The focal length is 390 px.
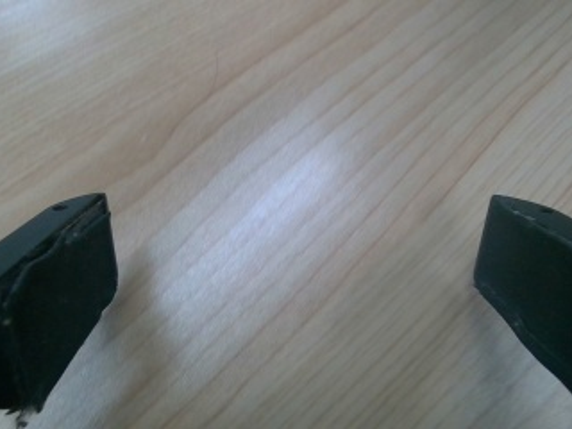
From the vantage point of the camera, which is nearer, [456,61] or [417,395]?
[417,395]

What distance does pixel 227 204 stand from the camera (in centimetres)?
11.2

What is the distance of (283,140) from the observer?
0.399 ft

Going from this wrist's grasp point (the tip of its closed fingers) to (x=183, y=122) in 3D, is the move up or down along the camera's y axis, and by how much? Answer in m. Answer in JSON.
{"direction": "up", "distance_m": 0.025}

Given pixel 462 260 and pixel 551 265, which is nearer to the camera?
pixel 551 265

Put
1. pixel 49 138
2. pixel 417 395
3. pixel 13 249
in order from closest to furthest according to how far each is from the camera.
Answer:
pixel 13 249 → pixel 417 395 → pixel 49 138

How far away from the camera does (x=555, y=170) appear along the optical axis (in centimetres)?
12.2

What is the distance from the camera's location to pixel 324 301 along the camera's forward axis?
10.2cm

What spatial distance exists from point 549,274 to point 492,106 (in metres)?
0.078

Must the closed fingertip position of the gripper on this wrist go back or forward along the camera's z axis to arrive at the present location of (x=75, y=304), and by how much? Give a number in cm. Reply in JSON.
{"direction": "back", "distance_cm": 3.5}

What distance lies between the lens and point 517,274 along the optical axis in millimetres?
81

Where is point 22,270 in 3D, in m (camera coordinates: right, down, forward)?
(-0.042, 0.009, 0.059)

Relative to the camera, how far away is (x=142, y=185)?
0.370 ft

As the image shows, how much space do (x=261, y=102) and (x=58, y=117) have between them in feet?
0.215

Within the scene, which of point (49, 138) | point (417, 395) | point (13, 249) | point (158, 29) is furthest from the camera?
point (158, 29)

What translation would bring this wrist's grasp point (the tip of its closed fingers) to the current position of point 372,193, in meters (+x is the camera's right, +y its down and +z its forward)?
(0.025, -0.002, 0.008)

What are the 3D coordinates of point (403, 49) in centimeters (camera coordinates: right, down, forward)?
(4.2, -5.9, 13.9)

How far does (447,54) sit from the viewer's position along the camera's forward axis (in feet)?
0.457

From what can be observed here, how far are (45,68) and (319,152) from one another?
0.097 m

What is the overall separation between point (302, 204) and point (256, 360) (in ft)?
0.146

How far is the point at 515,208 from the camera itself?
0.082 m

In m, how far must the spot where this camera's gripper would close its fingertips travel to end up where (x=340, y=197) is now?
0.017

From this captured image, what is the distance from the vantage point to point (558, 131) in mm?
128

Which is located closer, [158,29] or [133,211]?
[133,211]

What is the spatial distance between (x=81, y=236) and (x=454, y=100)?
0.120 m

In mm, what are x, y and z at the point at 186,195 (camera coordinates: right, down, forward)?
(-29, -5, 112)

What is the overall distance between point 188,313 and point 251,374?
0.022 m
